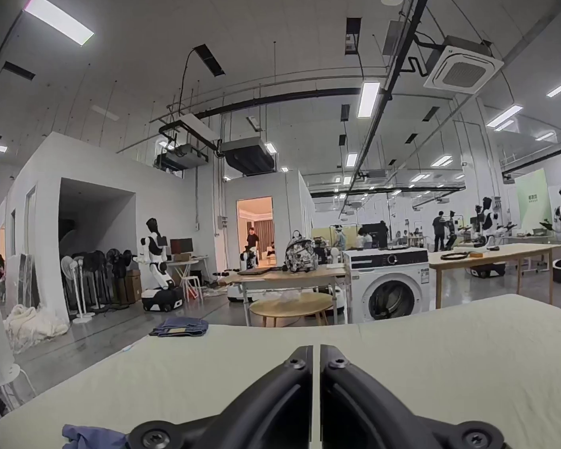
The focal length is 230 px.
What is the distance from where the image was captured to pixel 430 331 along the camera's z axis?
0.705m

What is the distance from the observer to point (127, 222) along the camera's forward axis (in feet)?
15.009

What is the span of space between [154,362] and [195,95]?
6571 mm

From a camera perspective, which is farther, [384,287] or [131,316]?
[131,316]

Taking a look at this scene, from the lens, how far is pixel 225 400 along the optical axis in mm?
473

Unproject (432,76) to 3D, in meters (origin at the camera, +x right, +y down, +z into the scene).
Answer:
(2.169, -2.356, 2.432)

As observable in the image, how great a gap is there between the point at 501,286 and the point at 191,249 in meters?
7.032

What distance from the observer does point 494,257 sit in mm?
1230

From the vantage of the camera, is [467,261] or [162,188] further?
[162,188]

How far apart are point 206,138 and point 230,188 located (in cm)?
251.2

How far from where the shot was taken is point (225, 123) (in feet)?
21.825

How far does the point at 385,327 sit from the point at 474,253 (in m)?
1.202

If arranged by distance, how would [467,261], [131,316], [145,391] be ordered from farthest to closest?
1. [131,316]
2. [467,261]
3. [145,391]

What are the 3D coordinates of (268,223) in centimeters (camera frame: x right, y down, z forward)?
(-39.5, -2.9, 710.4)

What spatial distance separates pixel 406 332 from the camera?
29.91 inches

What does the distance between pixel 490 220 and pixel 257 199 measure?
245.83 inches

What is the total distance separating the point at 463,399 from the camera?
29.6 centimetres

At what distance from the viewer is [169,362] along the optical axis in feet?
2.198

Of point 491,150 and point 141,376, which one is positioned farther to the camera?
point 491,150

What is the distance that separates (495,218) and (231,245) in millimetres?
6875

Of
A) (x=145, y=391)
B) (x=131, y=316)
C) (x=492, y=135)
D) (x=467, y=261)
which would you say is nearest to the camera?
(x=145, y=391)

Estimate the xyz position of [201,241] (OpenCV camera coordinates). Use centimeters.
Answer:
(-231.3, 46.9, 636.3)

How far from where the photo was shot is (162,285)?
3.498 meters
